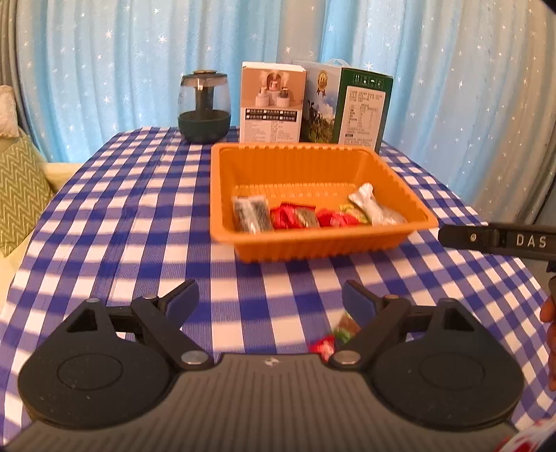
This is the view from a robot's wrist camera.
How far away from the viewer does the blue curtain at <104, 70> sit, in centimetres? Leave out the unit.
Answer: 69.0
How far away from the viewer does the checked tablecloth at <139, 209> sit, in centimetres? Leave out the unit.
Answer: 35.0
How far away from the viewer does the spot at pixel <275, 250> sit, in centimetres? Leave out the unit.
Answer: 27.8
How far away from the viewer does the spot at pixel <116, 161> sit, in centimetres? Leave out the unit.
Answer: 47.5
